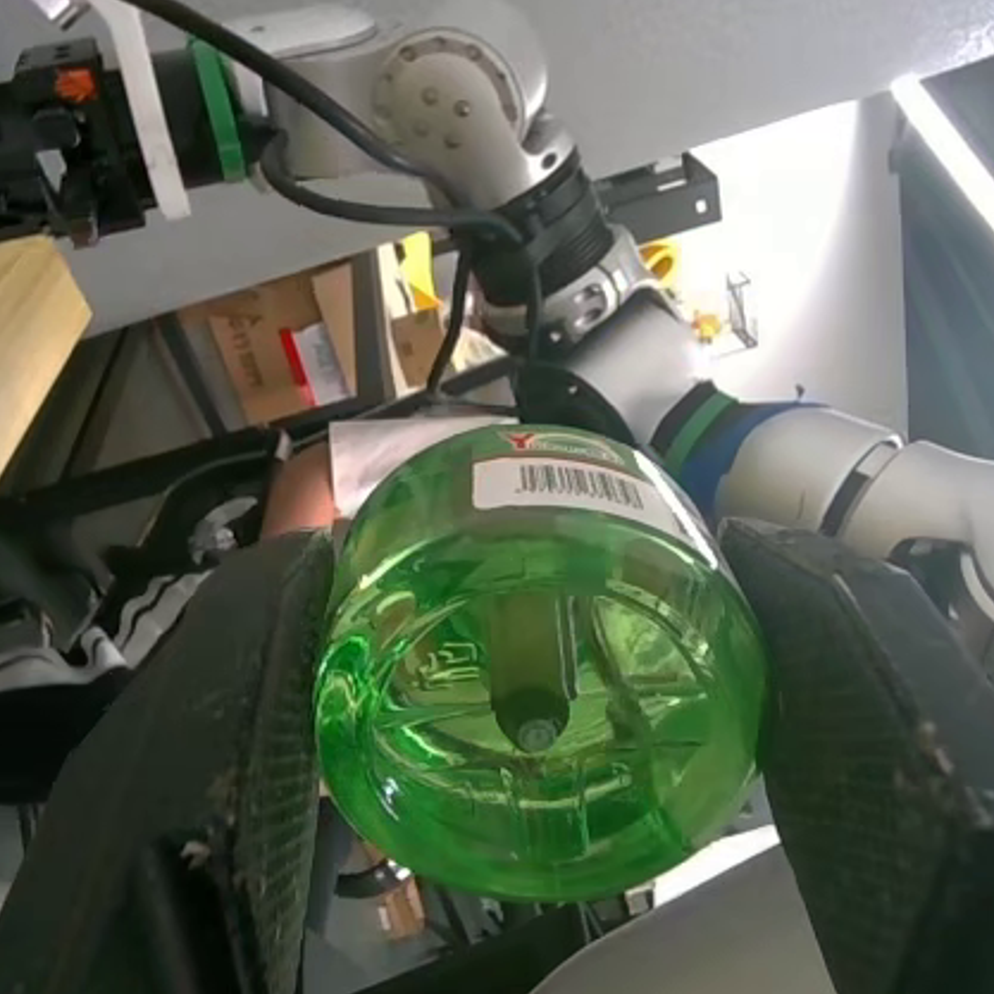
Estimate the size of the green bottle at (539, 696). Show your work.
True size ≈ 4.7 cm
Opposite edges: (511, 896), (576, 433)
Size in pixels = √((576 − 511)² + (896 − 433)²) = 468 px
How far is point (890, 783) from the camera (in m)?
0.06
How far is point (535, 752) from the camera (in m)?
0.09
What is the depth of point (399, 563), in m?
0.08
